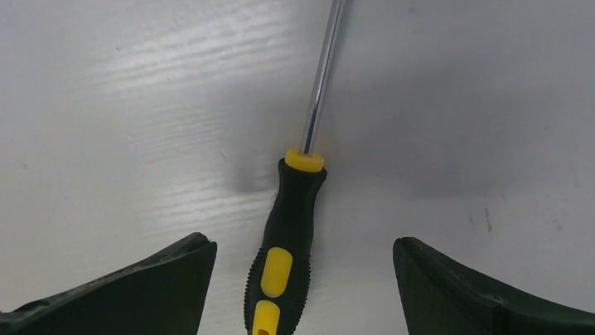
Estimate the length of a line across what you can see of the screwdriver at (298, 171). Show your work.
Physical size: about 2.2 cm
Opposite edges: (278, 167), (326, 177)
Size in pixels = sqrt((326 - 278)^2 + (177 - 167)^2) = 49 px
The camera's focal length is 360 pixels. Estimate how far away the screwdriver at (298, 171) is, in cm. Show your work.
Depth = focal length * physical size / size in pixels = 360 * 2.2 / 49 = 16.2 cm
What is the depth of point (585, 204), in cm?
17.4
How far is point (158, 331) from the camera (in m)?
0.09
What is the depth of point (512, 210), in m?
0.18
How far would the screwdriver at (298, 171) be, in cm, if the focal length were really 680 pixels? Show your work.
Depth = focal length * physical size / size in pixels = 680 * 2.2 / 49 = 30.5 cm
